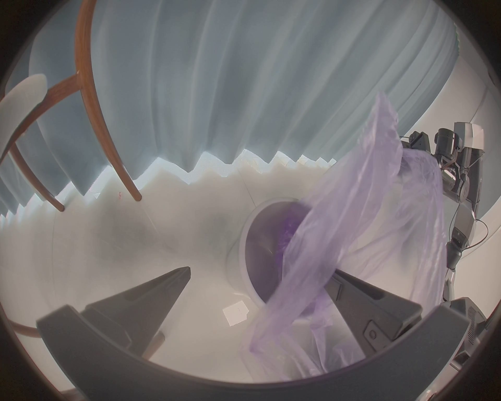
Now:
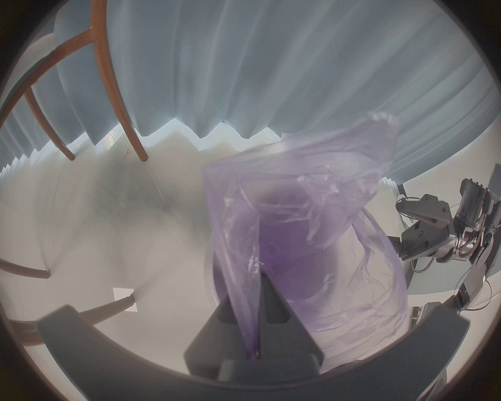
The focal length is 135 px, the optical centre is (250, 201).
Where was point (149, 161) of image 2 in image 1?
[143, 200]
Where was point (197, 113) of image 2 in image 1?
[182, 149]
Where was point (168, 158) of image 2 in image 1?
[161, 196]
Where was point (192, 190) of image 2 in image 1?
[192, 221]
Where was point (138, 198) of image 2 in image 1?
[141, 240]
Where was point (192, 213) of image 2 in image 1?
[198, 243]
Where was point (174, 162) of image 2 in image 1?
[168, 198]
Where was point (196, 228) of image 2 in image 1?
[205, 255]
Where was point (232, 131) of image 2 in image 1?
[215, 159]
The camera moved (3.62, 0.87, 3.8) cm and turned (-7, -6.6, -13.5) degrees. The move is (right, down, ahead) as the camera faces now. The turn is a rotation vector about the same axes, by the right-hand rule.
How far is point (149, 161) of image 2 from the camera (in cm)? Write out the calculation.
Match in image 1: (143, 200)
Lens distortion: too large to triangulate
Depth by eye ≈ 37.6 cm
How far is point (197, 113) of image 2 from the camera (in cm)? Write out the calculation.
Match in image 1: (182, 149)
Lens distortion: too large to triangulate
Depth by eye ≈ 34.3 cm
